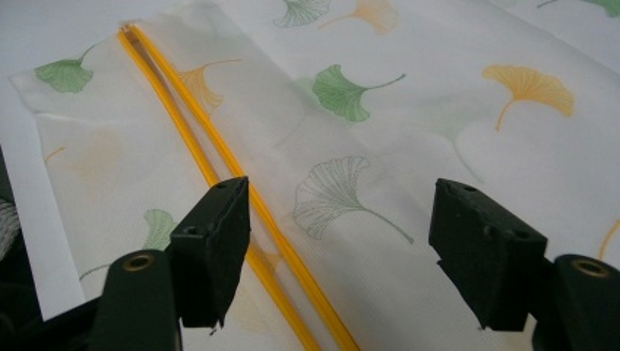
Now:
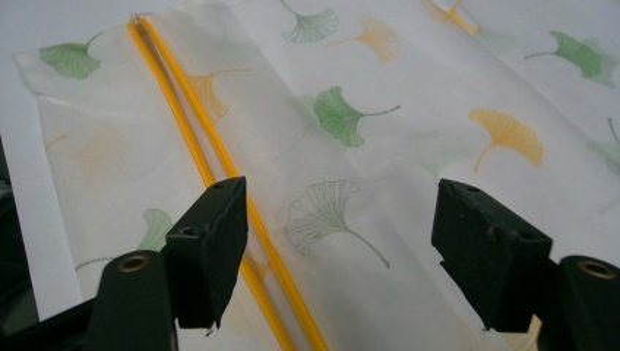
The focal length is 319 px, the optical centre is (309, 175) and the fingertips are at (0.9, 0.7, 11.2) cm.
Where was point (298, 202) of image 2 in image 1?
[304, 184]
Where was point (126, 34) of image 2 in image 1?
[117, 43]
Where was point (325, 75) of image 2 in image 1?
[322, 55]
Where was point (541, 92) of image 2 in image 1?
[562, 39]
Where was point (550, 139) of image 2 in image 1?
[580, 86]
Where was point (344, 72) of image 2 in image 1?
[341, 49]
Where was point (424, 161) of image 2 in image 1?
[439, 127]
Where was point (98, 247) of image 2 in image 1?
[101, 255]
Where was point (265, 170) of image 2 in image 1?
[266, 156]
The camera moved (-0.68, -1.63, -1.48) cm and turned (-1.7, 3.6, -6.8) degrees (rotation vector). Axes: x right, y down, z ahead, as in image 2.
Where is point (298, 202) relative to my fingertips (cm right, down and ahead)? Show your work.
In image 1: (304, 184)
Lens distortion: small
Corrected for the turn = (304, 184) rotated by (1.7, -3.6, 6.8) degrees = (283, 173)
Parallax in y = 173 - 202 = -29 px
Pixels from centre = 173 - 175 = -2 px
Depth = (focal length · move down - pixels from centre · move ahead) / parallax = (319 · (-1.63) - (-2) · (-1.48)) / (-29) = (-519.97 - 2.96) / (-29) = -522.93 / (-29) = 18.0 cm
Right of the camera = (x - centre x) · depth / focal length = (298 - 309) · 18.0 / 319 = -0.6 cm
Down from the camera = (y - centre y) · depth / focal length = (202 - 175) · 18.0 / 319 = 1.5 cm
Offset = (right, down, depth) - fingertips = (-0.6, 1.5, 18.0) - (0.9, 0.7, 11.2) = (-1.5, 0.8, 6.8) cm
Between the fingers? no
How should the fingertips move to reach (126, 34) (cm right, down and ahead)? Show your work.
In image 1: (117, 43)
Lens distortion: small
Corrected for the turn = (117, 43) rotated by (1.7, -3.6, 6.8) degrees = (104, 2)
Parallax in y = 2 - 34 = -32 px
Pixels from centre = 2 - 175 = -173 px
Depth = (focal length · move down - pixels from centre · move ahead) / parallax = (319 · (-1.63) - (-173) · (-1.48)) / (-32) = (-519.97 - 256.04) / (-32) = -776.01 / (-32) = 24.3 cm
Right of the camera ≈ -14.2 cm
Down from the camera ≈ -10.8 cm
Offset = (right, down, depth) - fingertips = (-14.2, -10.8, 24.3) - (0.9, 0.7, 11.2) = (-15.1, -11.5, 13.1) cm
Between the fingers? no
